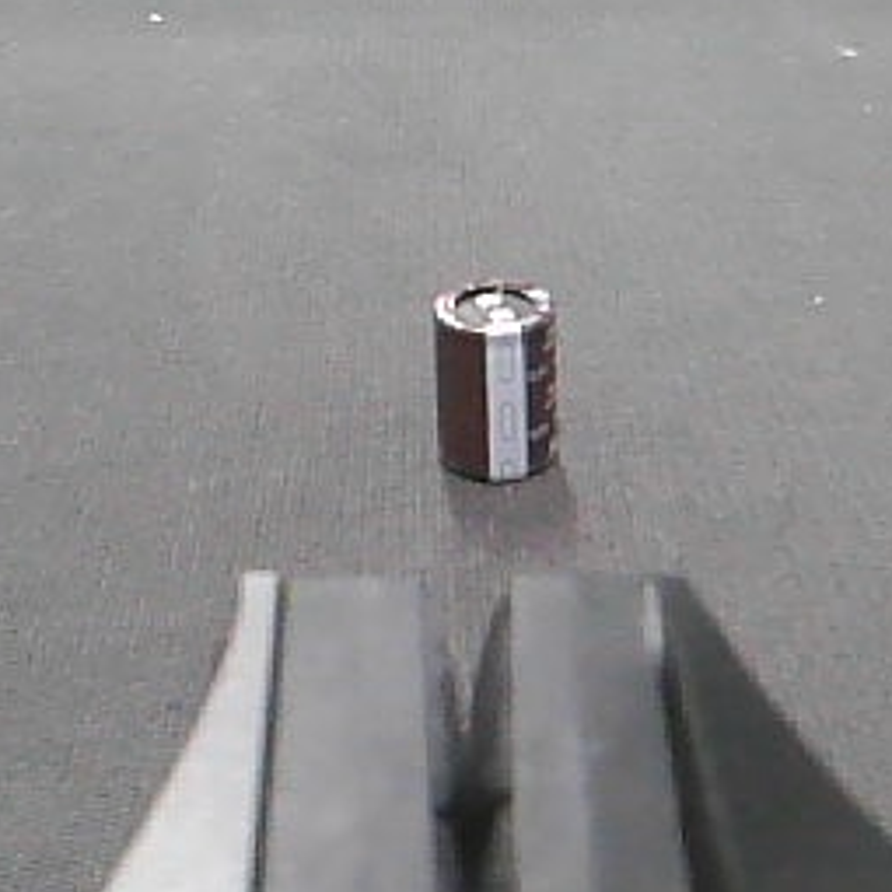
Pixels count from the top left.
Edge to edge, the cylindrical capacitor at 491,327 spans 3 centimeters.
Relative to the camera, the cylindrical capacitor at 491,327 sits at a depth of 40 centimeters.
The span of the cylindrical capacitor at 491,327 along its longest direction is 5 centimeters.
